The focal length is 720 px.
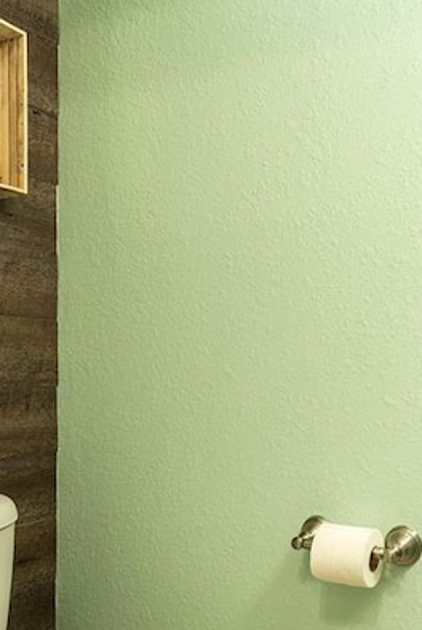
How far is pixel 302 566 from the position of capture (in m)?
1.30

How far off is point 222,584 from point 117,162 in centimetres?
89

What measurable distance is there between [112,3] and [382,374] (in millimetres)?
948

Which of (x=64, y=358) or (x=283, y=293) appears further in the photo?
(x=64, y=358)

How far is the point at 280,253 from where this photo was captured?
1.36 meters

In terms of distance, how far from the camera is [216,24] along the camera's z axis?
1445 mm

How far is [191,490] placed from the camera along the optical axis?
4.70ft

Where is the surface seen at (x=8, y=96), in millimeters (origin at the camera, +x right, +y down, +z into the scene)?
(-388, -408, 1467)

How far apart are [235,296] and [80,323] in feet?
1.30

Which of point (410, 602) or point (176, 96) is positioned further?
point (176, 96)

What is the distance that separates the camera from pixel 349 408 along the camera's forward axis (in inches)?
50.0

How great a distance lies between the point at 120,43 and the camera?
5.15 ft

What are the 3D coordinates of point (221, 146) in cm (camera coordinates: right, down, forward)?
(2, -31, 143)

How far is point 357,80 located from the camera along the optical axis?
1299mm

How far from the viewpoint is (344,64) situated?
1.31 meters

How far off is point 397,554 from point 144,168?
35.3 inches

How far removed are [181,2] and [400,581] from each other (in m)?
1.15

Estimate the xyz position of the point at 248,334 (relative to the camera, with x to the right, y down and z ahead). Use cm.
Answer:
(7, 4, 138)

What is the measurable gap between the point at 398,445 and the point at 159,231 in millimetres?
643

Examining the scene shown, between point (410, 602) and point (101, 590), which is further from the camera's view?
point (101, 590)

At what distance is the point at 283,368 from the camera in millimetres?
1340
